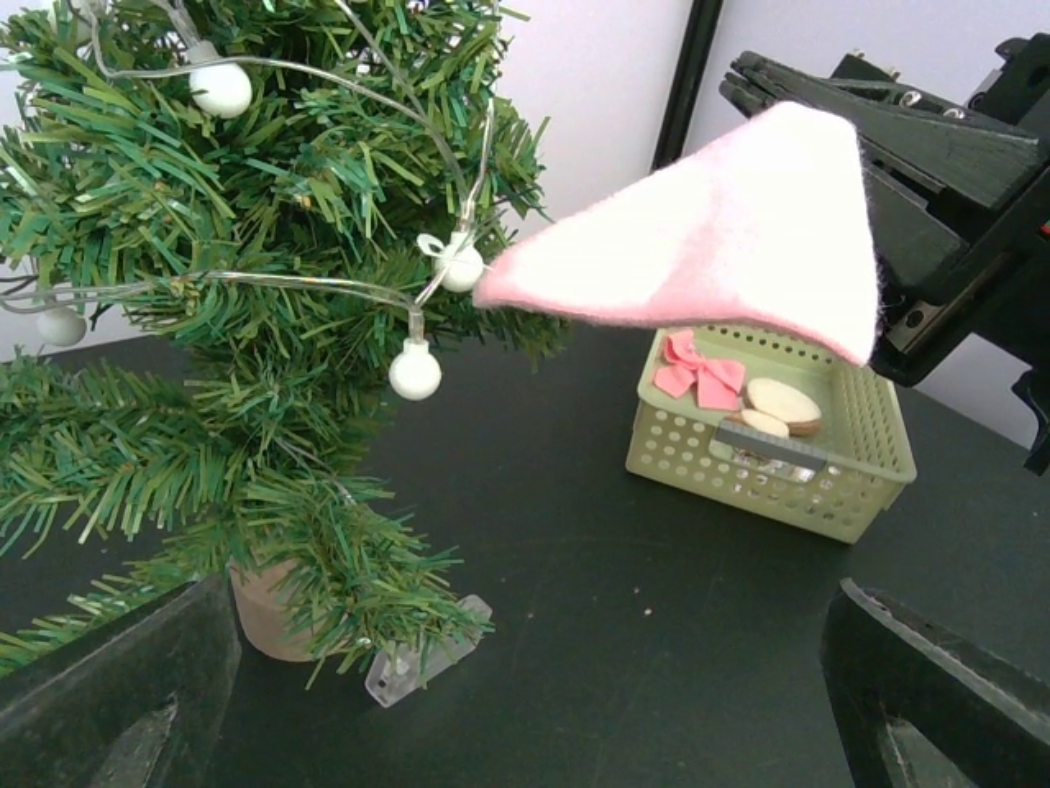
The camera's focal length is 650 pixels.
**What depth would a depth sensor at the camera report for the ornament at pixel column 456, row 258?
[A] 2.4 in
[B] 5.2 in
[C] 3.5 in
[D] 7.8 in**
[D] 7.8 in

**What depth would a depth sensor at the camera report for the bulb at pixel column 414, row 370?
[A] 45.6 in
[B] 25.1 in
[C] 13.8 in
[D] 7.6 in**
[D] 7.6 in

**What depth would a depth sensor at the camera report for the pink felt bow at pixel column 716, row 376?
[A] 26.2 in
[B] 18.2 in
[C] 8.7 in
[D] 12.6 in**
[A] 26.2 in

**Judging by the image, how wide do you think the bulb at pixel column 414, row 370 is?**
0.6 in

